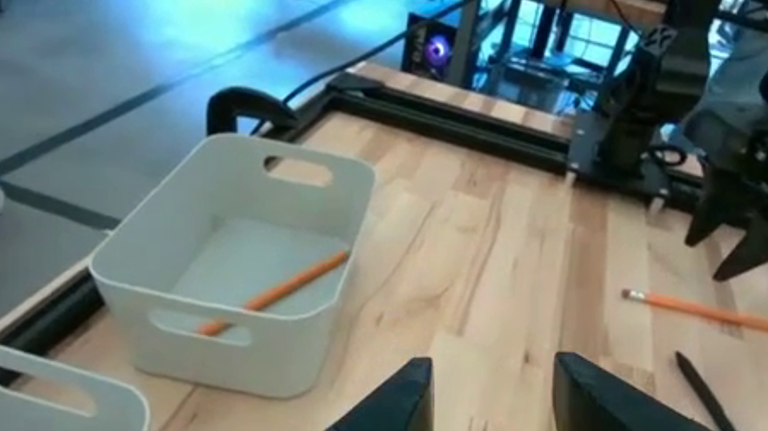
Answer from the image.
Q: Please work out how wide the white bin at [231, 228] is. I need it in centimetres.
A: 16.8 cm or so.
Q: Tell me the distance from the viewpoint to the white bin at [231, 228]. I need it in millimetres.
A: Looks like 479 mm.
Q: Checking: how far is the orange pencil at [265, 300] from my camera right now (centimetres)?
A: Depth: 41.5 cm.
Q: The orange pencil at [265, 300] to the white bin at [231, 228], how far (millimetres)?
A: Roughly 100 mm in a straight line.
